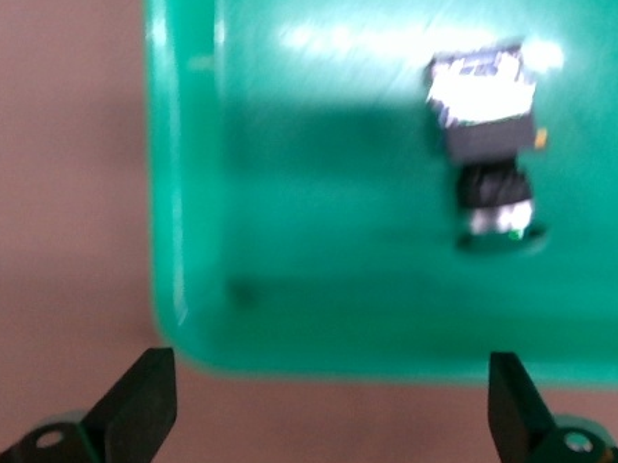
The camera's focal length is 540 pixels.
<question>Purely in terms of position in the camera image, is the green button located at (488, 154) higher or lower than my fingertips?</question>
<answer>Higher.</answer>
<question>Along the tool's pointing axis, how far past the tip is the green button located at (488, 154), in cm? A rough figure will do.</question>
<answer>4</answer>
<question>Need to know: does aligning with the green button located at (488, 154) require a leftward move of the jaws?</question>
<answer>No.</answer>
